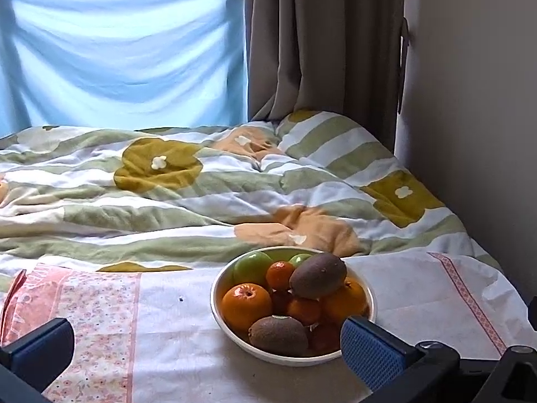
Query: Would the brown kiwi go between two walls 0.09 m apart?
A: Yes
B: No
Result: A: Yes
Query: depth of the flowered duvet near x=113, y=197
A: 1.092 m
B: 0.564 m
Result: A: 1.092 m
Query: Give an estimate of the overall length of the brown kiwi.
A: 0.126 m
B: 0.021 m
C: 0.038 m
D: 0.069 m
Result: D: 0.069 m
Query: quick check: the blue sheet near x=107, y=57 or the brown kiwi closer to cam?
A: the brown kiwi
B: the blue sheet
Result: A: the brown kiwi
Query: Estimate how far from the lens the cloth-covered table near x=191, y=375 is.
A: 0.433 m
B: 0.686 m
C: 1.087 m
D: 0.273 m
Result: A: 0.433 m
